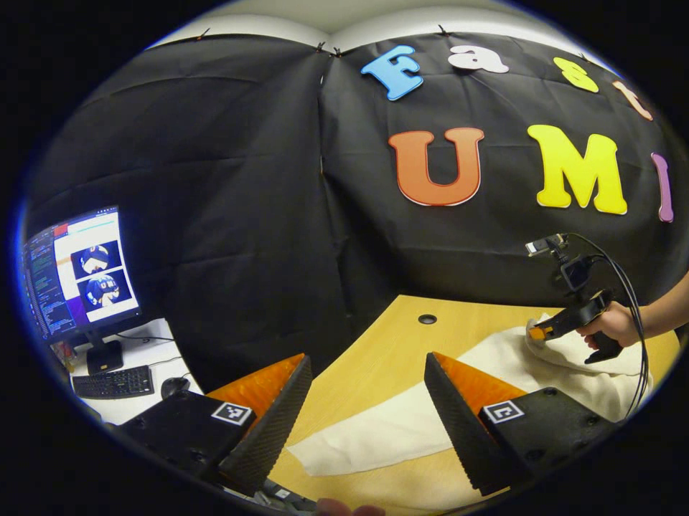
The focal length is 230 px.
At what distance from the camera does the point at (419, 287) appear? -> Around 77.0 cm.
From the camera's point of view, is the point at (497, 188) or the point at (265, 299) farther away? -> Probably the point at (265, 299).
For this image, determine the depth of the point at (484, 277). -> Maybe 62.9 cm.
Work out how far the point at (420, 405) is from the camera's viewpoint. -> About 27.3 cm.
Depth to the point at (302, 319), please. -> It's roughly 78.9 cm from the lens.
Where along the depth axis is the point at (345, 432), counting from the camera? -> I'd estimate 23.6 cm.
